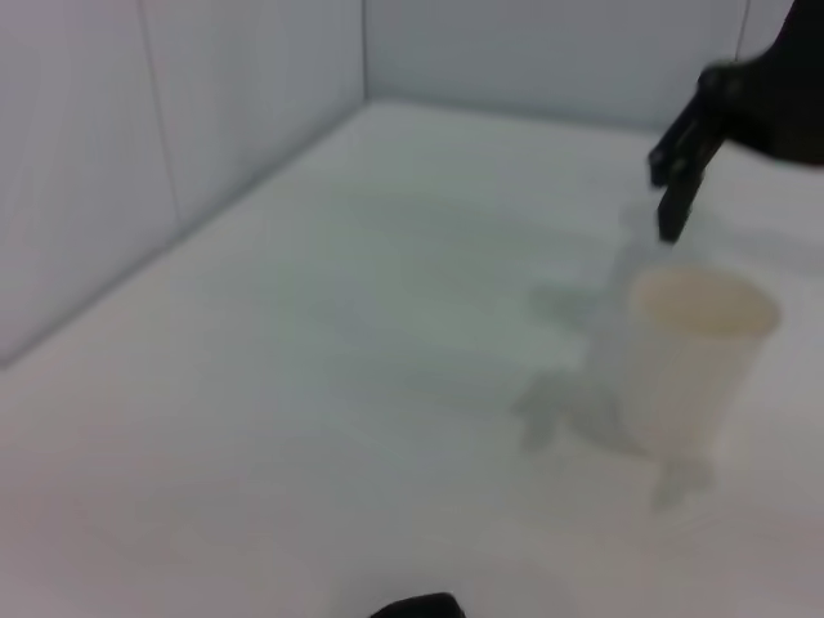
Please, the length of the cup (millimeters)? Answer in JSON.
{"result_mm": 96}
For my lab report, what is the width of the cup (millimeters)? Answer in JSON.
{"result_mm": 60}
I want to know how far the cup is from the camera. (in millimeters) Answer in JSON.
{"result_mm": 398}
